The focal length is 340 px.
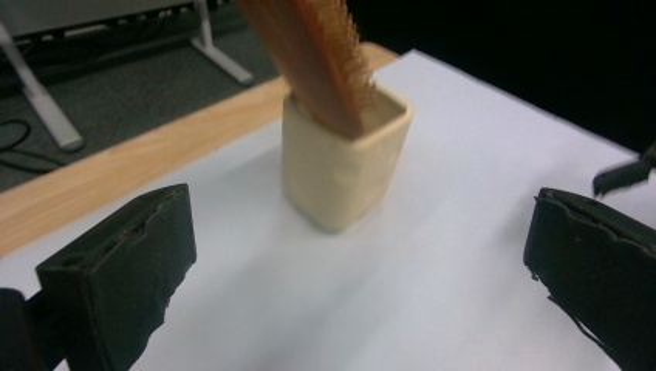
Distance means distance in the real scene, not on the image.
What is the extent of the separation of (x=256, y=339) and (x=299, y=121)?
161 mm

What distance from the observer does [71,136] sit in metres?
1.18

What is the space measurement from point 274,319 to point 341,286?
0.06 metres

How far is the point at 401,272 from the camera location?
290mm

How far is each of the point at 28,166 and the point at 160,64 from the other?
28.89 inches

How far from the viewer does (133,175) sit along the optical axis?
0.36 meters

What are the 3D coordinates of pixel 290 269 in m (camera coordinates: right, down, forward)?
(-0.032, 0.070, 0.280)

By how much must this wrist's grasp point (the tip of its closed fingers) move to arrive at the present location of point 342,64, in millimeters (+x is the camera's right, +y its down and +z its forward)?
(-2, -70, 59)

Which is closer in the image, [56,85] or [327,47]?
[327,47]

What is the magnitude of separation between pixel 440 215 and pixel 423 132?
0.430 feet

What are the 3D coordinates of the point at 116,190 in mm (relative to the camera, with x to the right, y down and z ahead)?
(-216, 5, 341)

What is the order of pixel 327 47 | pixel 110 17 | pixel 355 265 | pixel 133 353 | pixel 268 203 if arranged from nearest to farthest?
pixel 133 353 → pixel 327 47 → pixel 355 265 → pixel 268 203 → pixel 110 17

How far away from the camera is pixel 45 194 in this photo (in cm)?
33.0

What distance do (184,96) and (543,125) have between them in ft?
4.55

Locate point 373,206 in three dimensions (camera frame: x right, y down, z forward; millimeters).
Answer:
(45, 20, 335)

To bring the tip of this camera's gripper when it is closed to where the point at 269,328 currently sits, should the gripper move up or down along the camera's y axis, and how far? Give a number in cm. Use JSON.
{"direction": "down", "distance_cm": 9.8}

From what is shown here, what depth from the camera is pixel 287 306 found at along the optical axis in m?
0.26

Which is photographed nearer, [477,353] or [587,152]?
[477,353]

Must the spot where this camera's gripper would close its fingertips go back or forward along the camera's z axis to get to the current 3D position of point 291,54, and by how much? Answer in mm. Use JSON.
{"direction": "forward", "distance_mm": 66}

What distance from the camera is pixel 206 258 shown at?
27.9cm

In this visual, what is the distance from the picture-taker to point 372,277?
0.931 feet

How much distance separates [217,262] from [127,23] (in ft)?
6.68

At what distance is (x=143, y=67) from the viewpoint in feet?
5.15

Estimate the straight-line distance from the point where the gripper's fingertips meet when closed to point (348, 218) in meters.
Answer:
0.18

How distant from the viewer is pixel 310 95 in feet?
0.68

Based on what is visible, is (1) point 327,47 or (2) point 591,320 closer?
(2) point 591,320

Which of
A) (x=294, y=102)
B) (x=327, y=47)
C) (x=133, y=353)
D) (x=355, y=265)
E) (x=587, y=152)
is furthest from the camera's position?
(x=587, y=152)
